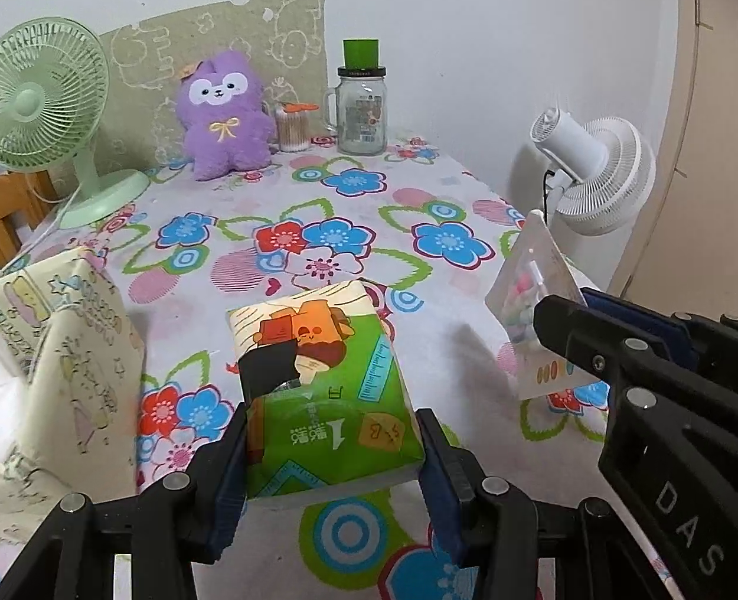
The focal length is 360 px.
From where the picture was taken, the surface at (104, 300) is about 0.175 metres away.
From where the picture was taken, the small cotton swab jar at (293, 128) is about 0.528 metres away.
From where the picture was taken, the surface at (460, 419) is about 0.206 metres away.
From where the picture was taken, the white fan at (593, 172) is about 0.613 metres away.
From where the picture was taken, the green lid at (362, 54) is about 0.437 metres away.
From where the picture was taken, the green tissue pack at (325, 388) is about 0.104 metres away.
